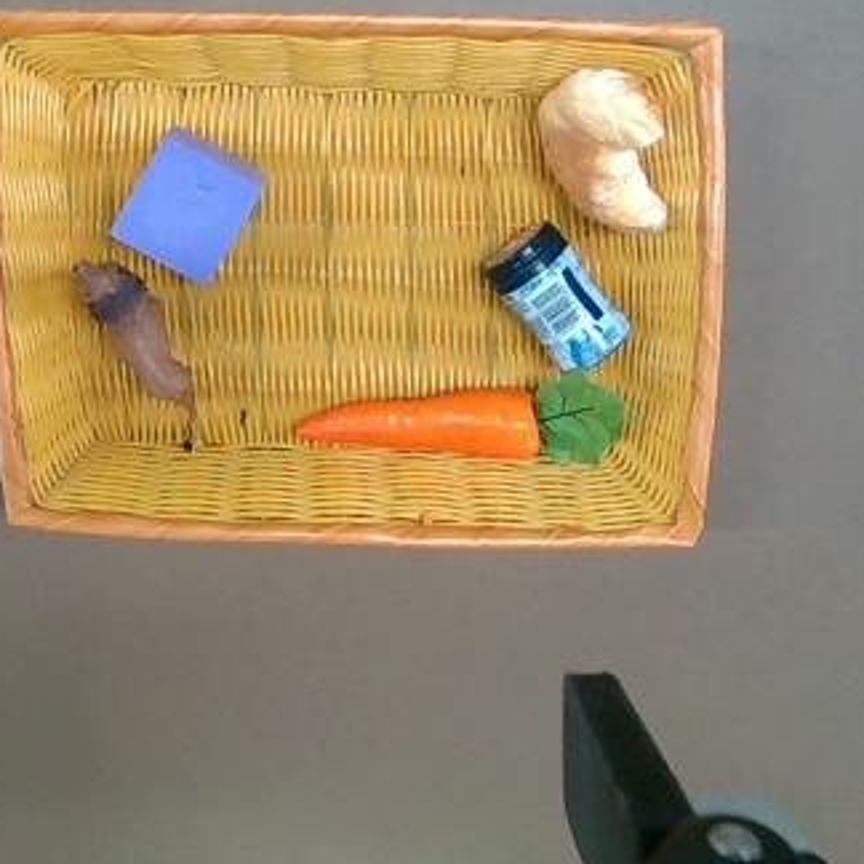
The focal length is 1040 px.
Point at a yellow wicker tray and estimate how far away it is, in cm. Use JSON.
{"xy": [388, 126], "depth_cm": 59.7}
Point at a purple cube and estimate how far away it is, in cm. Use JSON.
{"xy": [193, 204], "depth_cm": 54.6}
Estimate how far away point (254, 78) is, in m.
0.58
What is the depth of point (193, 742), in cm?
67.2
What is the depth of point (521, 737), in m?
0.67
